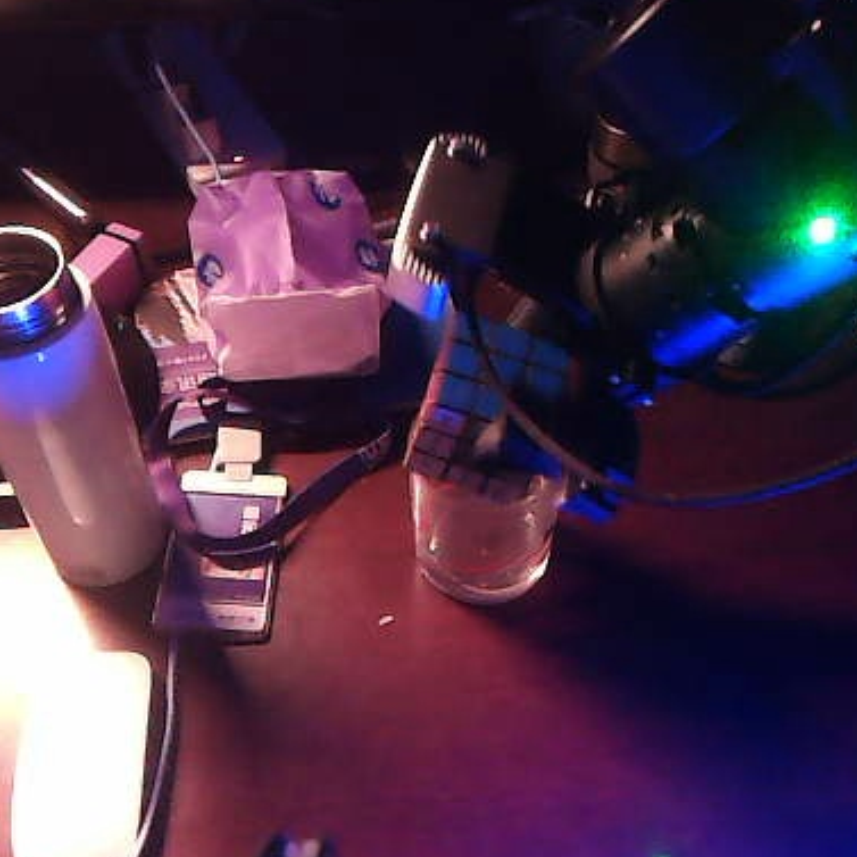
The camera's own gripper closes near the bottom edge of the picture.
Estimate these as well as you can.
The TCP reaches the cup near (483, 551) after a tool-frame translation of 1.9 in right, 8.5 in down and 14.0 in forward.
